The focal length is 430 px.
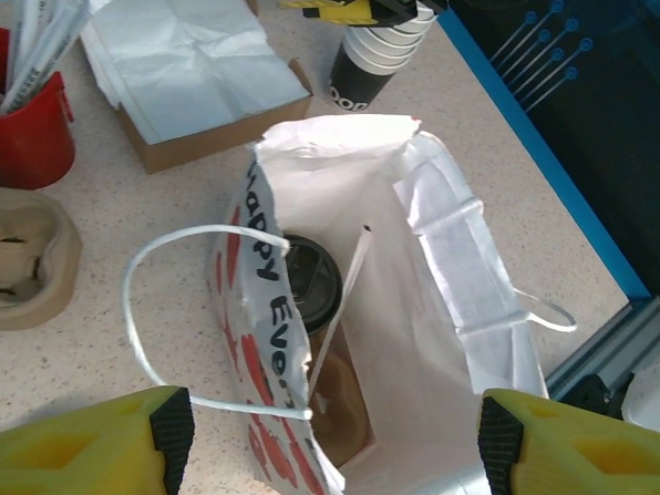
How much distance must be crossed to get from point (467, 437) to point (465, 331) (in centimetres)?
7.3

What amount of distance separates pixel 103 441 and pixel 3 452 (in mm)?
13

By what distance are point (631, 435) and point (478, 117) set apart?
691 mm

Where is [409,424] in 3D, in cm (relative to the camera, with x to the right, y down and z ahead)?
(6.5, 14.6, 35.3)

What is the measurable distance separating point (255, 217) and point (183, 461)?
15.7 cm

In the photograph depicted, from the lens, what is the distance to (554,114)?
706 mm

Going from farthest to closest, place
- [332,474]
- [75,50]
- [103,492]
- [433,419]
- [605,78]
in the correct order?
1. [605,78]
2. [75,50]
3. [433,419]
4. [332,474]
5. [103,492]

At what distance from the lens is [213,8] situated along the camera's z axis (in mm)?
532

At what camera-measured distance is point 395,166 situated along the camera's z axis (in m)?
0.30

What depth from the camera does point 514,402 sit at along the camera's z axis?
0.262 feet

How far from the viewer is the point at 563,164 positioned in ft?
2.38

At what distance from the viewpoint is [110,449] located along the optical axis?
0.06m

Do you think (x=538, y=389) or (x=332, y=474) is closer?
(x=332, y=474)

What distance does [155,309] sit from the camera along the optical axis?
0.43 meters

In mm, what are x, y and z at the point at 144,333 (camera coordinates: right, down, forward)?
(-180, 84, 414)

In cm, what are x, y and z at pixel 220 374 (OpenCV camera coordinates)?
(-10.8, 12.6, 42.5)

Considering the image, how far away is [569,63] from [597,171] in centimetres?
17.3

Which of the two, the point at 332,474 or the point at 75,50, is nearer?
the point at 332,474

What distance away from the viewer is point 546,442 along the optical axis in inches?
2.59

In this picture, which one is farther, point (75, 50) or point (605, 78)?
point (605, 78)

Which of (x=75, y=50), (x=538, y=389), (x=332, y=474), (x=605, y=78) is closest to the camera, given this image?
(x=332, y=474)

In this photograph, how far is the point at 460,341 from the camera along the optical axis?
28.2 centimetres

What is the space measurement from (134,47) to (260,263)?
1.243ft
